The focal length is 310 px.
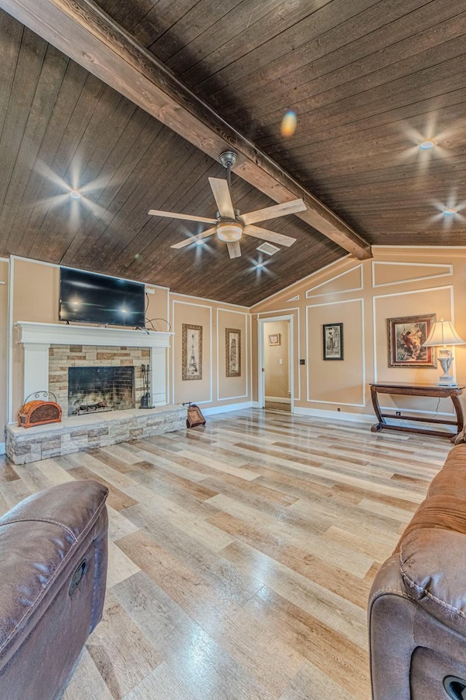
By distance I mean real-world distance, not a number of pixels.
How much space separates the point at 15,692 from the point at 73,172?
11.5 ft

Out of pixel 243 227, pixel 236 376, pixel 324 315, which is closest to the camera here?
pixel 243 227

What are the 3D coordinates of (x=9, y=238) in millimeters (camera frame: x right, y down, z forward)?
(-2713, -1354, 3780)

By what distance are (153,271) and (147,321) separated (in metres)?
0.93

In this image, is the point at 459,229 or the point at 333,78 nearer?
the point at 333,78

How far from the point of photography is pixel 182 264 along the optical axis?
5.11 metres

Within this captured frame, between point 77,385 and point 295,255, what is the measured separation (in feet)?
14.0

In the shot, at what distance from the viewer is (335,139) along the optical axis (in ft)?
8.91

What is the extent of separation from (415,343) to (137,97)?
502 cm

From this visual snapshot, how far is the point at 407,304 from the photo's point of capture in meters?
5.25

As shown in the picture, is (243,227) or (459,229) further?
(459,229)

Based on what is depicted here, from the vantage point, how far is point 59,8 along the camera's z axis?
5.48ft

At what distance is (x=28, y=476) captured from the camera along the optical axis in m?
3.26

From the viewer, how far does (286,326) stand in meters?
8.57

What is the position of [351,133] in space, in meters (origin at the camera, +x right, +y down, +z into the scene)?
(1.00, -1.83, 2.61)

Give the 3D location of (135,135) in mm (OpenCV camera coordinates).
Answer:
(-860, -1892, 2737)

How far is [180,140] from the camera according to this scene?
9.40ft

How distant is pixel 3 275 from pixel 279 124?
151 inches

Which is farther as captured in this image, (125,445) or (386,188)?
(125,445)

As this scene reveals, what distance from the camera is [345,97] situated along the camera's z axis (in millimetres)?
2250

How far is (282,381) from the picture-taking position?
28.0ft

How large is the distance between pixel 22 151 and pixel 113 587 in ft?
11.2

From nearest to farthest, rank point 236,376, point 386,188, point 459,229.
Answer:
point 386,188 → point 459,229 → point 236,376
